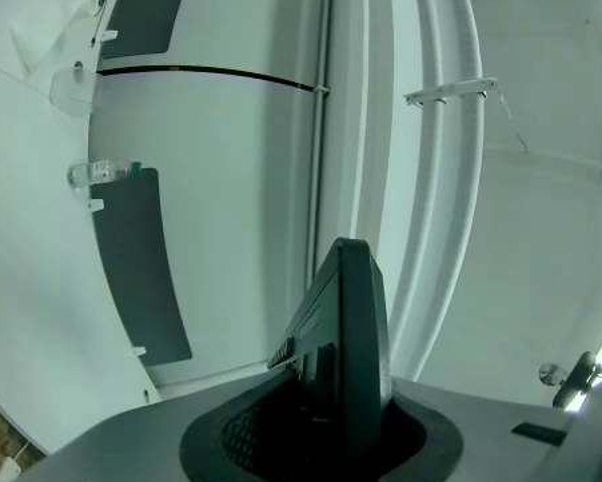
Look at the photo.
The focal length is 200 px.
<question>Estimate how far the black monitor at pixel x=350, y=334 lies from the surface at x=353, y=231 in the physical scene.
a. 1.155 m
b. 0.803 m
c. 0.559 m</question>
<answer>a</answer>
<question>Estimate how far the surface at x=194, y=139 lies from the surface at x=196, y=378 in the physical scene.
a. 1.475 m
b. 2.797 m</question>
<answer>a</answer>
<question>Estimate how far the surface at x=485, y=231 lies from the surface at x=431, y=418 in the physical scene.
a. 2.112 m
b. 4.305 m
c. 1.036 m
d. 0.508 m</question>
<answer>a</answer>
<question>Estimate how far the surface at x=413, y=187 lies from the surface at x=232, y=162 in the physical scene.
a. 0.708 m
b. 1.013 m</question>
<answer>b</answer>
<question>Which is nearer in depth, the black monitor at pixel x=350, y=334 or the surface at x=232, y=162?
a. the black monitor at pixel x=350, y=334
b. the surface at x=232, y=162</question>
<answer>a</answer>
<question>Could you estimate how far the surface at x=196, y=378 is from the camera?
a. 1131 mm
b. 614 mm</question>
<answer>a</answer>
